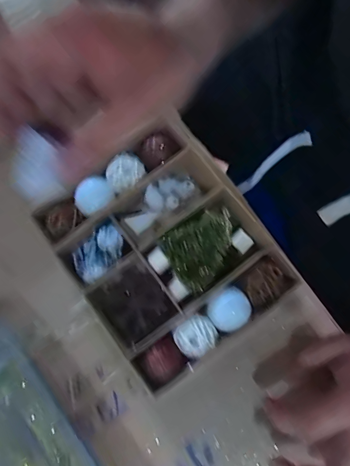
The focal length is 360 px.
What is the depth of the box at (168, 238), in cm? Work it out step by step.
Endpoints: (111, 162), (251, 353)
Real size ≈ 21.9 cm
Size in the image = √((251 − 111)² + (353 − 162)²) = 237 px
Distance = focal length × real size / size in the image = 360 × 21.9 / 237 = 33.3 cm
